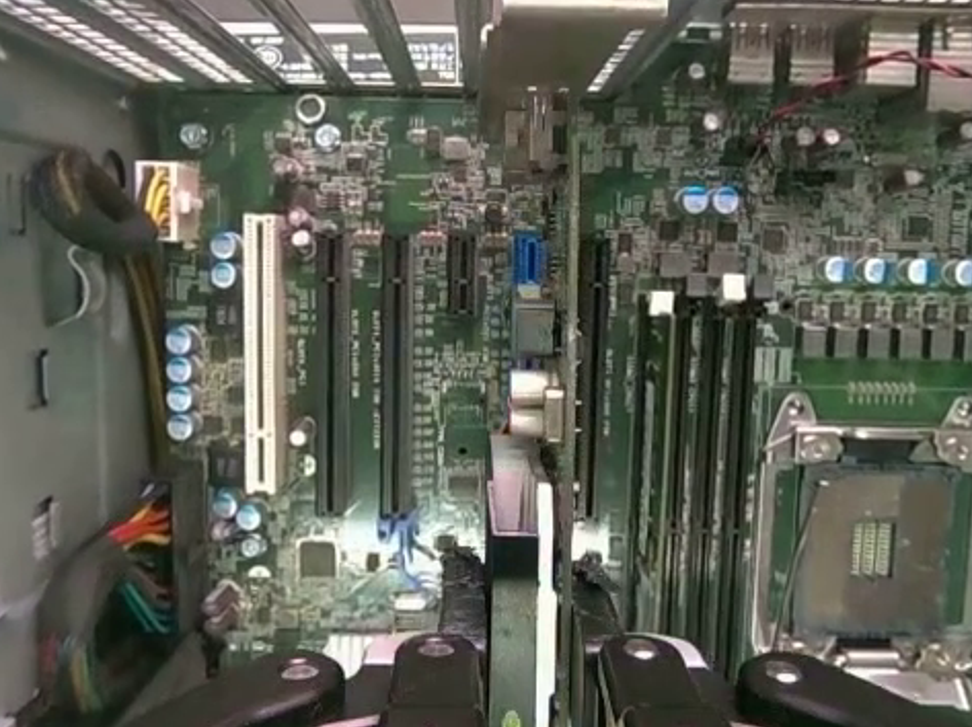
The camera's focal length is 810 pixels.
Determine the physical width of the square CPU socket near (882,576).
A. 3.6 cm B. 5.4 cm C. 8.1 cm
B.
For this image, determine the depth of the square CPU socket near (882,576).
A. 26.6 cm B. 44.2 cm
A.
